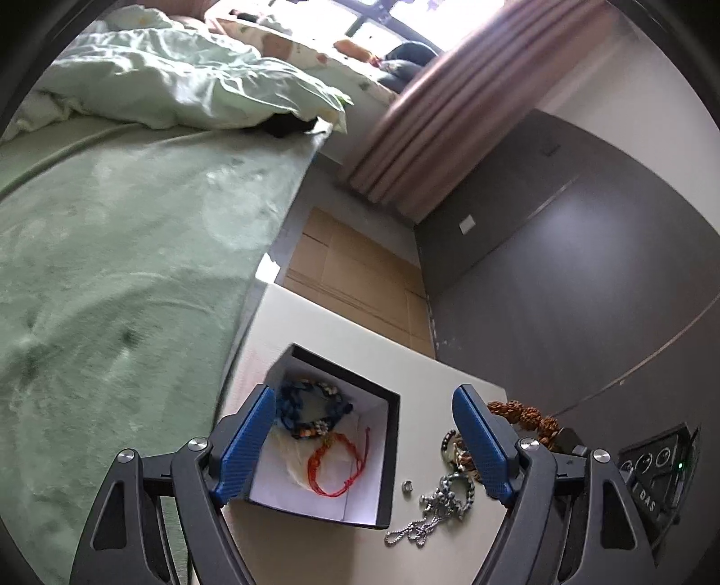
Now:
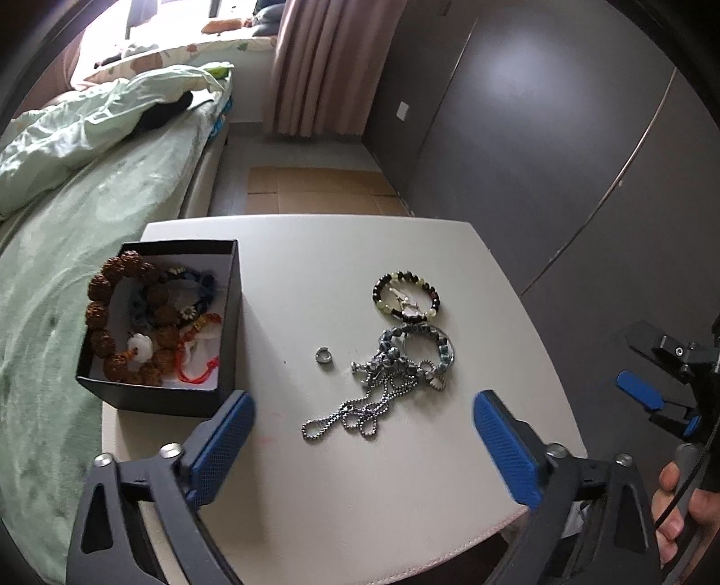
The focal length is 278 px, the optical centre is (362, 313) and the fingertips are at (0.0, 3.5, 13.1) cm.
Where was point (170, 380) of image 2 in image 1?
[306, 487]
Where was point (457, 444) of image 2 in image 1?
[461, 555]
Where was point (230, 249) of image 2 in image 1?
[390, 399]
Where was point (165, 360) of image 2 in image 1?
[300, 469]
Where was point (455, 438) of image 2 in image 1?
[461, 551]
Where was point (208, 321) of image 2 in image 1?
[336, 440]
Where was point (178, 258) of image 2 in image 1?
[335, 379]
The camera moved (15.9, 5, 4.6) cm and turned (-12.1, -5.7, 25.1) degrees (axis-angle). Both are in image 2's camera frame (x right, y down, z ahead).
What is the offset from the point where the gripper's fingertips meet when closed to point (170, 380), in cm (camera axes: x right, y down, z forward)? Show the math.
Same point in image 1: (306, 487)
Lens distortion: too large to triangulate
Depth ~ 15.6 cm
Right of the camera ~ -13.3 cm
Down from the camera ~ 4.7 cm
Offset = (right, down, depth) - fingertips = (-13.3, 4.7, 15.6) - (0.0, 3.5, 13.1) = (-13.3, 1.2, 2.5) cm
Would closing now pinch that exact spot? no
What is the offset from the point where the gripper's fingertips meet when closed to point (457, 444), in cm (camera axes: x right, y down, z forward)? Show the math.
Same point in image 1: (461, 555)
Lens distortion: too large to triangulate
Depth ~ 19.5 cm
Right of the camera ~ 7.7 cm
Down from the camera ~ 10.5 cm
Offset = (right, down, depth) - fingertips = (7.7, 10.5, 19.5) - (0.0, 3.5, 13.1) = (7.7, 7.0, 6.4) cm
Would closing now pinch that exact spot? no
